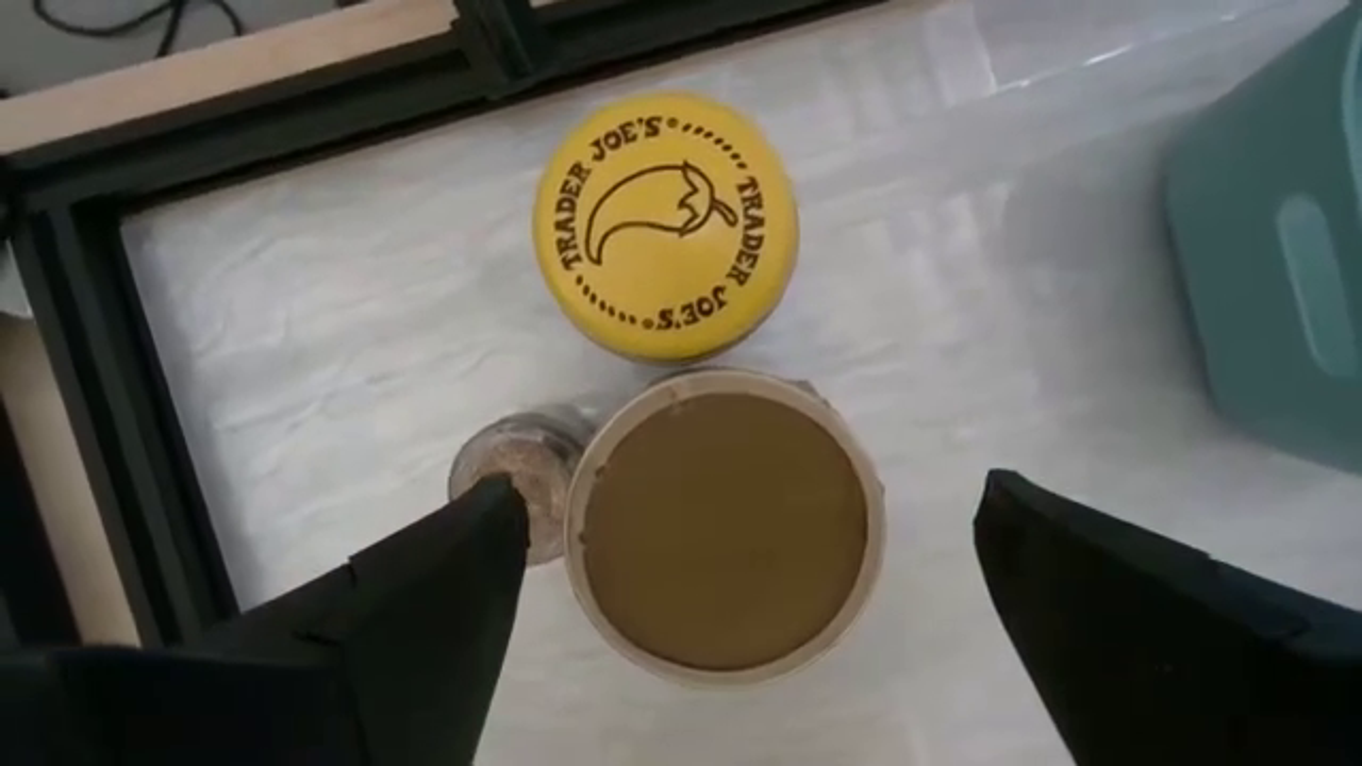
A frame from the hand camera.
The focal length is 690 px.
Question: Does a tool sliding straight from the wide tan-topped jar @ (722, 522) to the small cork-topped jar @ (511, 456) move toward the image's left edge?
Answer: yes

Question: Which side of the frame, right or left, would you cut away to lose the small cork-topped jar @ (511, 456) while keeping the wide tan-topped jar @ (722, 522)?
Answer: left

Question: A scan reads the image's pixels row by row starting from the top. Which does it reach first, the wide tan-topped jar @ (722, 522) or the chilli?
Answer: the chilli

